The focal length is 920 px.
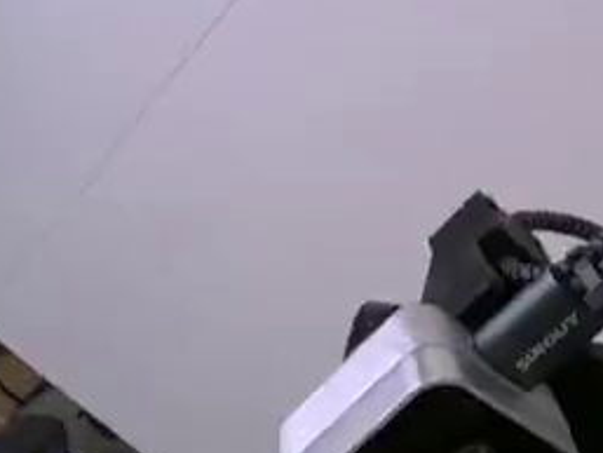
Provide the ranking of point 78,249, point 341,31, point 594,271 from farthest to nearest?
1. point 78,249
2. point 341,31
3. point 594,271

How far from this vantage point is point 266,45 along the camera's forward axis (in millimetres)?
798

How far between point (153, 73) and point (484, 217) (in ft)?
2.204

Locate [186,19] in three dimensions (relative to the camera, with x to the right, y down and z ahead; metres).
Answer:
(-0.094, -0.173, 0.806)

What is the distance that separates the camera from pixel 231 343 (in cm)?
83.5

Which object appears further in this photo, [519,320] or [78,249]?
[78,249]

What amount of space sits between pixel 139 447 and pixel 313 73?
1.206 ft

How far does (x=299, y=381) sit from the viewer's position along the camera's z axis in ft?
2.716

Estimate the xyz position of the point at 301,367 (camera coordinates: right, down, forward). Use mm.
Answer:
(1, 125, 826)

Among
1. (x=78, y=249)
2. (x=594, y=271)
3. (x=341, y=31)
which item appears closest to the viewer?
(x=594, y=271)

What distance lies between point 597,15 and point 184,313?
441 millimetres

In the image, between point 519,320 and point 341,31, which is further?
point 341,31

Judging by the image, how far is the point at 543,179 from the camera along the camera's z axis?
77.5 cm

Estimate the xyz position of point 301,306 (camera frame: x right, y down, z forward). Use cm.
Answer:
(0.2, 7.0, 82.0)

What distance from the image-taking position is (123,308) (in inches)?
33.34

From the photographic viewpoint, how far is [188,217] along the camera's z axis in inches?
32.56

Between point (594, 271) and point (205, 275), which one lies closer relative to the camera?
point (594, 271)

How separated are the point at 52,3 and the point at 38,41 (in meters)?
0.034

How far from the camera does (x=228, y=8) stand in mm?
799

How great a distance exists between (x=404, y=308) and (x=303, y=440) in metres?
0.029

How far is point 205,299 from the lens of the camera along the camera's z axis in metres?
0.834

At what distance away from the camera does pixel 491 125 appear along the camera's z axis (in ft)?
2.548

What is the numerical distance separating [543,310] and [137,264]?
0.712 metres
